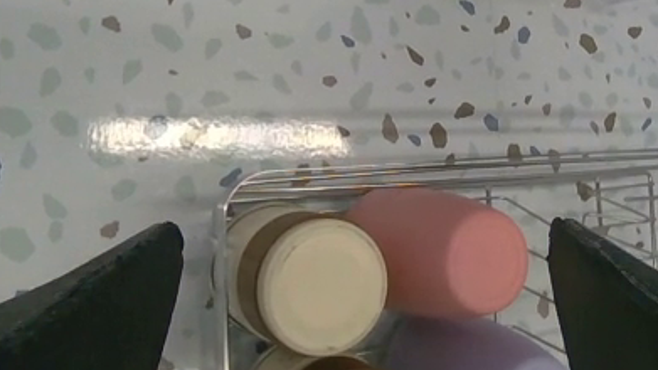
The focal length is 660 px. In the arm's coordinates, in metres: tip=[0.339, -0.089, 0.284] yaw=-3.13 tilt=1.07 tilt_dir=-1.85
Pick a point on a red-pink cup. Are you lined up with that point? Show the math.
Red-pink cup: at (453, 251)
Where the gripper would land if lowered vertically: (169, 225)
Gap right in the image ≈ 0.113 m
Gap up in the image ≈ -0.012 m
Image right, in the arm's axes = (cos(yaw), sin(yaw)) = (cos(-3.13), sin(-3.13)) = (-1.000, -0.012)
Image up, in the arm's axes = (-sin(yaw), cos(yaw)) = (0.012, -1.000)
Move = gap right × image right + gap up × image up = 0.113 × (-1.000, -0.012) + (-0.012) × (0.012, -1.000) = (-0.113, 0.011) m
New position = tip + move = (0.339, -0.089) + (-0.113, 0.011) = (0.226, -0.078) m
Length of the move = √((-0.113)² + 0.011²) = 0.114 m
Lined up (within 0.02 m)? 0.114 ≥ 0.02, so no
